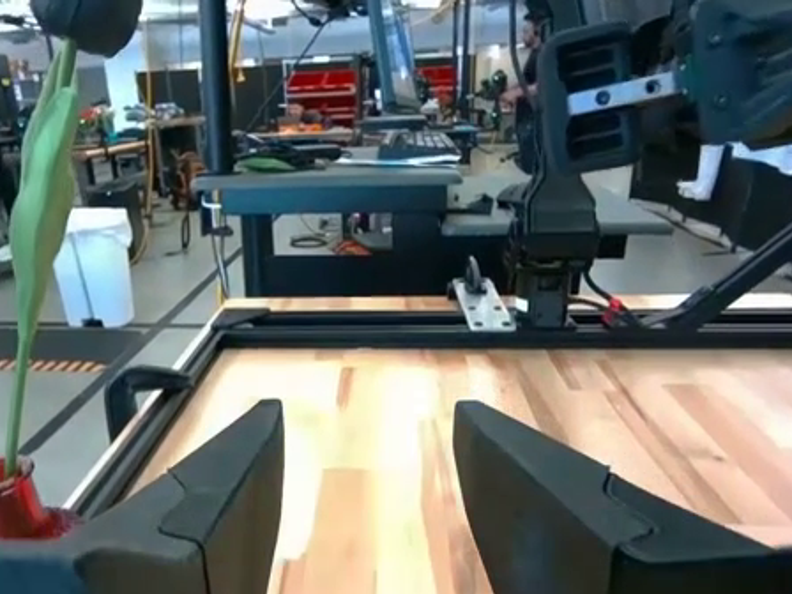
Operator: Report fingertip-to-red vase at 15,506 range. Measure in centimetres. Format: JSON
Robot: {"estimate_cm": 18.9}
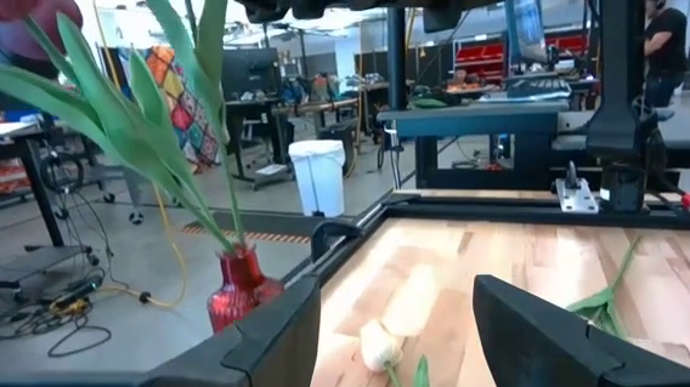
Operator: Report fingertip-to-red vase at 241,288 range. Measure in centimetres. Format: JSON
Robot: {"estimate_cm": 20.7}
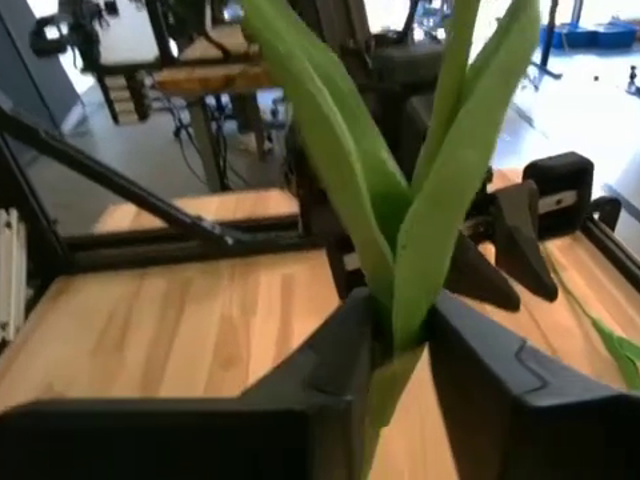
Operator: Report fingertip-to-stem at 402,314 range. Measure in centimetres. Format: JSON
Robot: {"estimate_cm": 1.1}
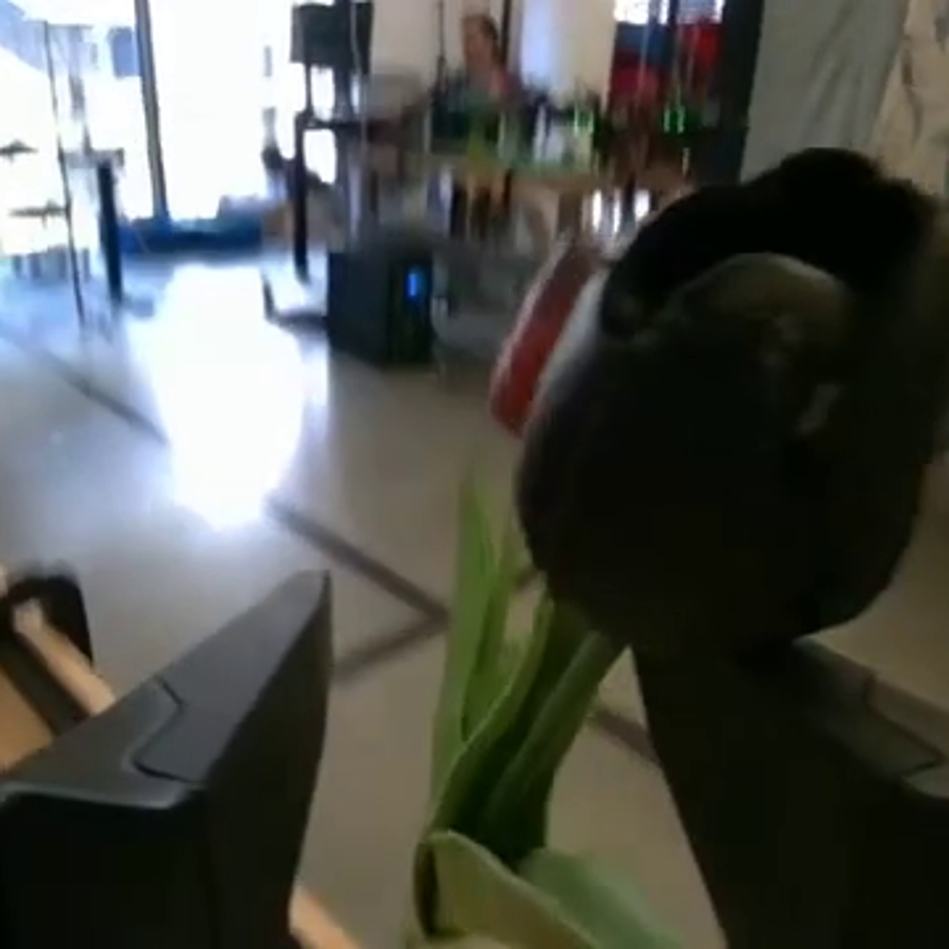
Operator: Report fingertip-to-dark tulip at 744,396 range. Measure in centimetres. Format: JSON
Robot: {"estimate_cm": 4.4}
